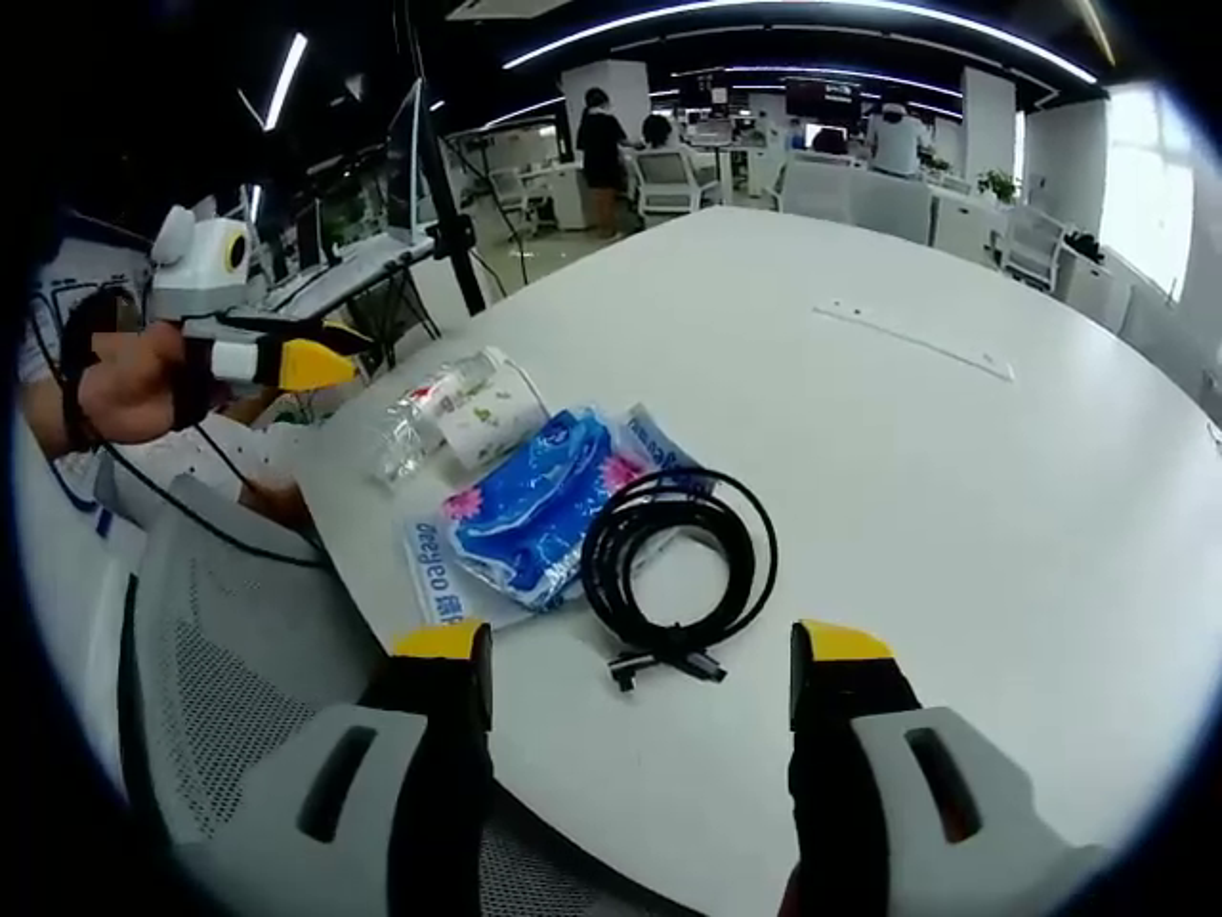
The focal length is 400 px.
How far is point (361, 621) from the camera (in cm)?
24.0
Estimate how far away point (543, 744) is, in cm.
16.7
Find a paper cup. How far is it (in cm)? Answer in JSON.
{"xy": [503, 415], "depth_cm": 30.1}
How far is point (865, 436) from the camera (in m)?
0.297
